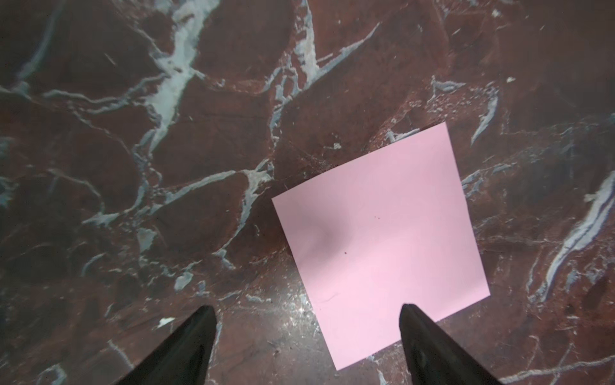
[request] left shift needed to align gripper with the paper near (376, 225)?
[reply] nope
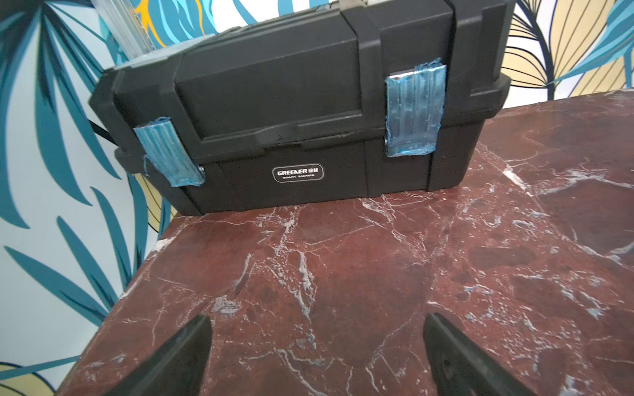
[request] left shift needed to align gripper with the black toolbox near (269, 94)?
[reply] yep
